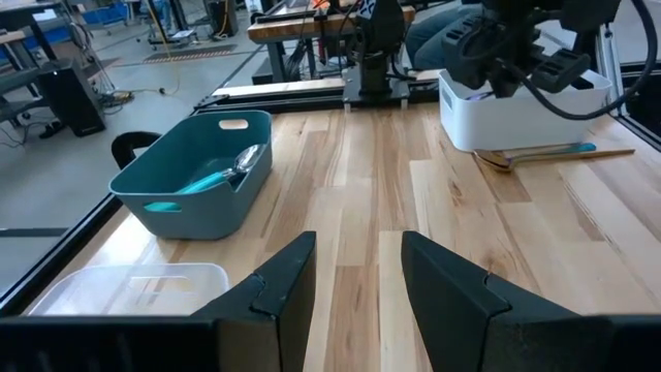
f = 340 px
I'm curious how wide the teal bin seen at (196,150) is.
a. 119 millimeters b. 215 millimeters
Answer: b
In this picture, how far from the camera is the teal bin seen at (196,150)?
a. 519 millimeters b. 306 millimeters
Answer: a
How far are the white container seen at (503,123) and the teal bin seen at (196,150) from each other?
a. 918 millimeters b. 444 millimeters
Answer: b
